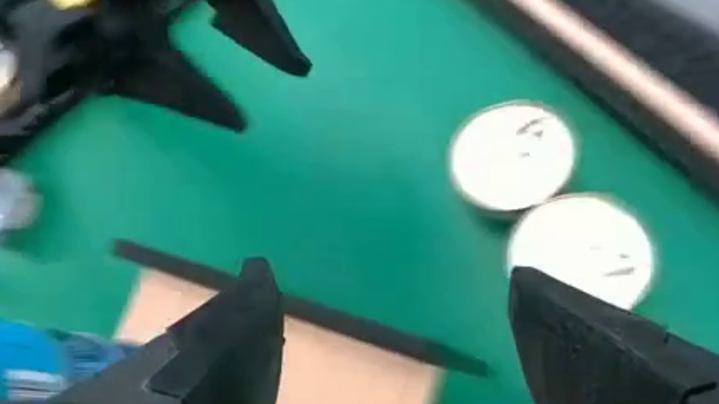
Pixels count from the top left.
Is it the case that the spot at (423,258) lies farther from the camera than the spot at (550,371)? Reply YES or NO.
YES.
Looking at this photo, what's the depth of the spot at (455,210)? Roughly is fine. Tell me briefly.
44 centimeters from the camera.
How far from the camera would you say the spot at (235,69) is? Roughly is fine. Tell me briefly.
It's roughly 59 centimeters from the lens.
In this picture, how far from the camera is the spot at (361,69)? Roughly is fine. Tell me briefly.
Roughly 53 centimeters.
